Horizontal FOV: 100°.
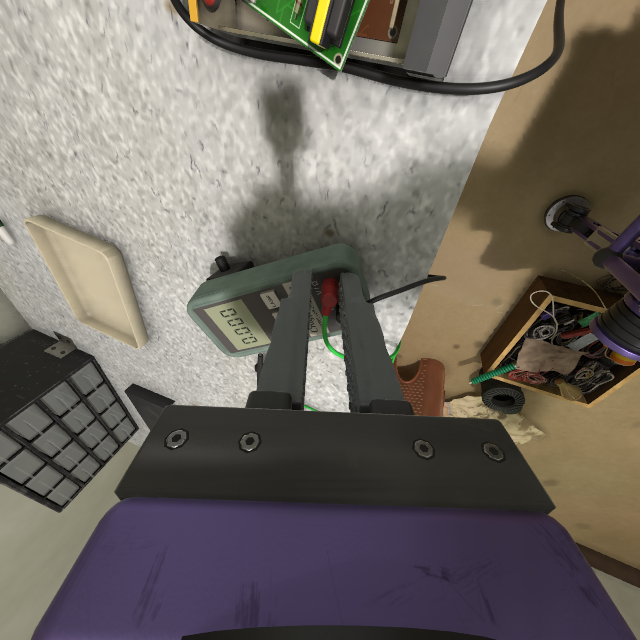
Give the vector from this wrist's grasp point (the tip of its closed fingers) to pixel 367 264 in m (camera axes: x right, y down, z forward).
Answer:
(0.033, -0.020, 0.036)

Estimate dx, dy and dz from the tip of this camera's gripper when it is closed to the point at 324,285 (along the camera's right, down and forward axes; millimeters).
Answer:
(-1, 2, -6)

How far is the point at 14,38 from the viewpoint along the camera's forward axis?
0.190 meters

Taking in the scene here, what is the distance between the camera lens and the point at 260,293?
0.587 feet

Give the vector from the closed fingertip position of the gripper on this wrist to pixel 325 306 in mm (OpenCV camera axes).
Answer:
(0, 14, -5)

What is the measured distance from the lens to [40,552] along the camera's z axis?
74.6cm

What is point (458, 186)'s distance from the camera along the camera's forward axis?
0.505 feet

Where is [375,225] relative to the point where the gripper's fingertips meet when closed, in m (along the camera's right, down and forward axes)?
(0.035, -0.043, 0.016)

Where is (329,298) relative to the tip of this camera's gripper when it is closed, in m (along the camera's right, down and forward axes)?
(0.002, 0.010, -0.012)

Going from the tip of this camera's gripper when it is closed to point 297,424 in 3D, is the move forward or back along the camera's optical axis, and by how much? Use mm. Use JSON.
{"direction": "back", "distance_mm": 107}

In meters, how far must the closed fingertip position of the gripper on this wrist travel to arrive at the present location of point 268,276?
0.039

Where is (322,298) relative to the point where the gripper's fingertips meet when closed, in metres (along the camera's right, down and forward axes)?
(-0.002, 0.010, -0.011)

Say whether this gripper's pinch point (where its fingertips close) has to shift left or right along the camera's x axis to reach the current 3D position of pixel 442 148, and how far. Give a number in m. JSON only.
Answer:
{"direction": "right", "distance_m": 0.064}

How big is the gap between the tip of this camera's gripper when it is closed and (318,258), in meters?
0.017

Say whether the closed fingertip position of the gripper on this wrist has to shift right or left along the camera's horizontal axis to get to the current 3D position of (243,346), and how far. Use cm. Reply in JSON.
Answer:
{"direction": "left", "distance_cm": 6.6}

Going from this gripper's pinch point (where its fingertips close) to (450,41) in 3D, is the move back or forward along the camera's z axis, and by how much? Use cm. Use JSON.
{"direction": "back", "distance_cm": 6.8}

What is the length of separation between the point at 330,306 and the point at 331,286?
0.039 feet

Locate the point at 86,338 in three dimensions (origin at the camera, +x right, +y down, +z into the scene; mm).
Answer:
(-410, 32, 465)
